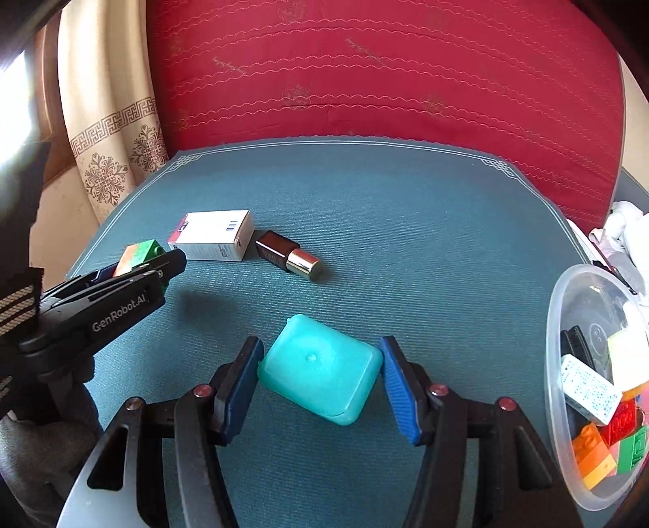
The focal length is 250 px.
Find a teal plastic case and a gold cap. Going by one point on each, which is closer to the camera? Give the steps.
Teal plastic case: pixel (319, 367), depth ~ 9.8 cm
Gold cap: pixel (300, 262), depth ~ 18.5 cm
Comparison: 9.8 < 18.5
Answer: teal plastic case
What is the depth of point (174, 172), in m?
0.40
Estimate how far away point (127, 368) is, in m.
0.14
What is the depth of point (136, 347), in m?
0.15
